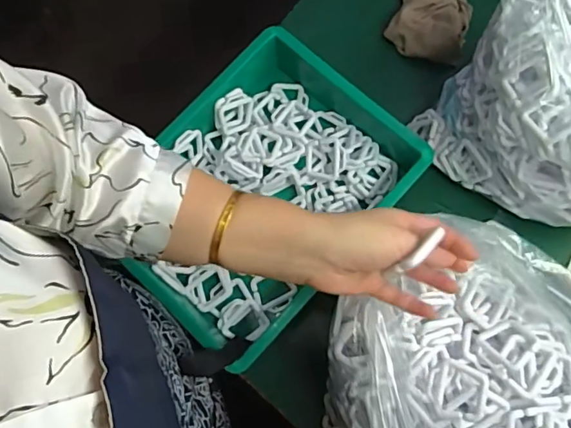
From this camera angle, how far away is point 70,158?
334 millimetres

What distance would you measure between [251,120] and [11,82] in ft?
1.346

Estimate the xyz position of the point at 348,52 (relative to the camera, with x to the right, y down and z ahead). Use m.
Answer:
(0.091, -0.233, 0.743)

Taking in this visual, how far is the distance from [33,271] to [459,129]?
51.6cm

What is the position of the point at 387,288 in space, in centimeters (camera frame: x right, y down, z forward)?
(8.7, 6.4, 43.9)

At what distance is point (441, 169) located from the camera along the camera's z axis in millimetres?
670

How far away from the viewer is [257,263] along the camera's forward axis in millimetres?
387

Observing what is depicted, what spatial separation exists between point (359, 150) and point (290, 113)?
0.334ft

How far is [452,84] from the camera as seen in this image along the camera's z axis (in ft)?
2.137

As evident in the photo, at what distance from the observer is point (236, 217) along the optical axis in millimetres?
379

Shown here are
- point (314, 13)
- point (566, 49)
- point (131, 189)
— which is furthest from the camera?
point (314, 13)

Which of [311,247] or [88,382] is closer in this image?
[88,382]

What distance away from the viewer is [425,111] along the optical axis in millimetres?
675

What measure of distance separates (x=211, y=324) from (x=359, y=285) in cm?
27.4

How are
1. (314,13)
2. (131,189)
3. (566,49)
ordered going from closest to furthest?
(131,189) → (566,49) → (314,13)

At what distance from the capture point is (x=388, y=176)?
0.661 metres

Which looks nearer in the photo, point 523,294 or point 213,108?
point 523,294

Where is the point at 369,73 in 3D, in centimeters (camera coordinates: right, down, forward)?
(11.9, -19.9, 73.0)

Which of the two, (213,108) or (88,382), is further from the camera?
(213,108)

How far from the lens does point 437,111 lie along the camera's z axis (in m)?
0.667

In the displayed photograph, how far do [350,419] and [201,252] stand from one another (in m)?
0.267

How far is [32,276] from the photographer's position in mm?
248

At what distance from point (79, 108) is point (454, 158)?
1.494 ft
